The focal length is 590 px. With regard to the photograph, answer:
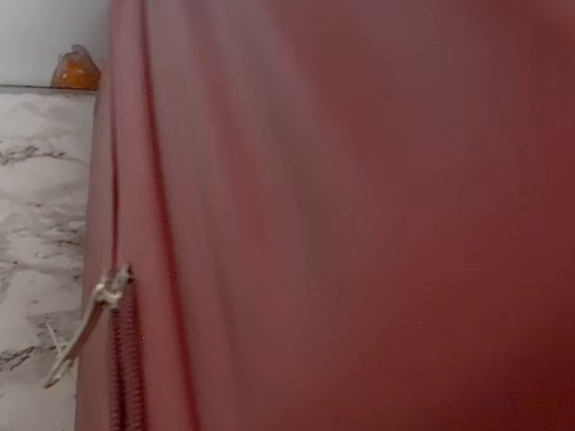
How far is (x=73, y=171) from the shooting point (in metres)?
0.405

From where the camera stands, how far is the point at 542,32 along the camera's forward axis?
99 mm

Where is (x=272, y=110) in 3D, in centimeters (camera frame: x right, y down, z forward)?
(-0.5, -2.2, 14.2)

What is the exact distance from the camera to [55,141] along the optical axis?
1.380 ft

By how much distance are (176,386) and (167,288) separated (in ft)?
0.106

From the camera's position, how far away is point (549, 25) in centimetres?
9.9

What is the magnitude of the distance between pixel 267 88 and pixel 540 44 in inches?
2.49

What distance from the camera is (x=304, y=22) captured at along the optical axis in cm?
14.5

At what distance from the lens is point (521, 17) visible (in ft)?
0.336

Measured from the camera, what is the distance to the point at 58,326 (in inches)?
11.84

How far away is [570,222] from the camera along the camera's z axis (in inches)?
3.37

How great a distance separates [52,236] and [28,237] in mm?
15

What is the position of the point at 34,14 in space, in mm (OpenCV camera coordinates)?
(-201, -151, 458)

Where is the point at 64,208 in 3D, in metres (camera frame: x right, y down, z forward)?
(-0.147, -0.005, 0.372)

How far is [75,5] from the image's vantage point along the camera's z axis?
1.571 feet

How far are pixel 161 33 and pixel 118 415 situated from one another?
0.536ft
